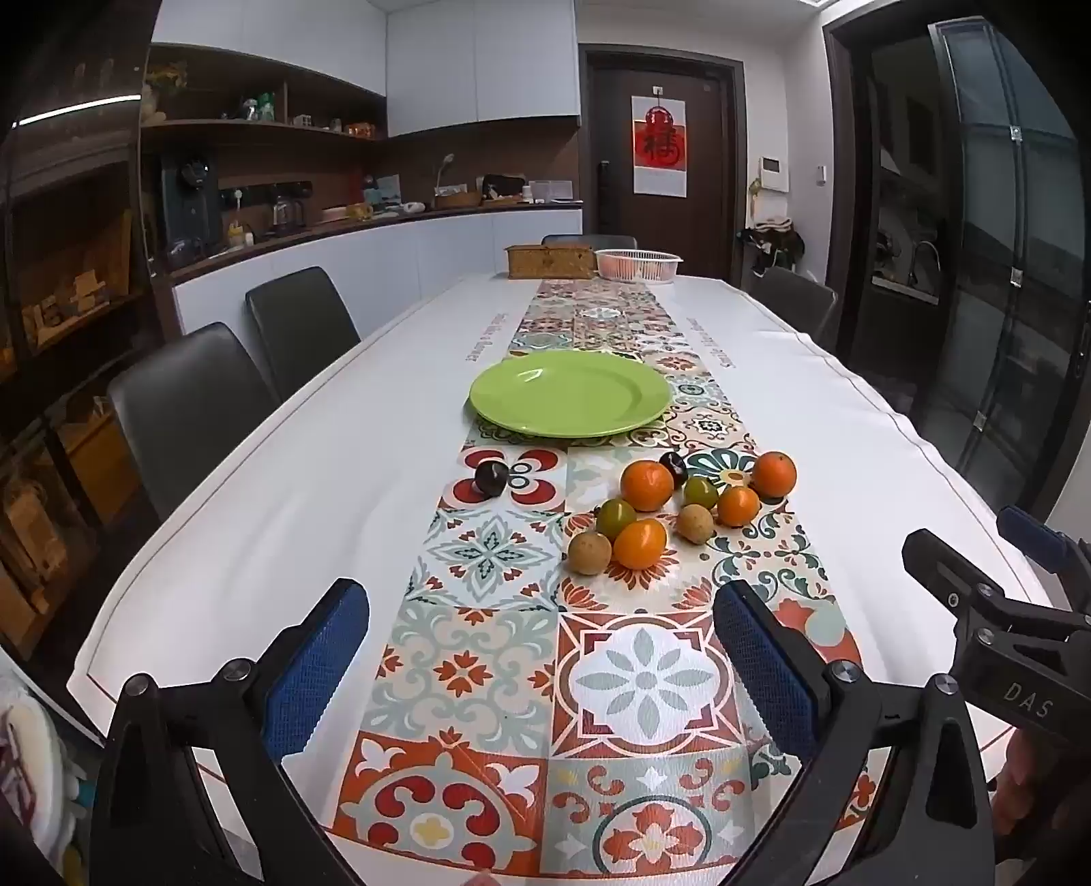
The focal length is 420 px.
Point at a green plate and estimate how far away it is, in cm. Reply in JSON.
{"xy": [551, 392], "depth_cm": 47.8}
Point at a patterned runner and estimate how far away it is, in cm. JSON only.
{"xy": [554, 721], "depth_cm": 18.1}
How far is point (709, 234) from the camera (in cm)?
219.1
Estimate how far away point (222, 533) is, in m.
0.295
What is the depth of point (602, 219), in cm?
223.5
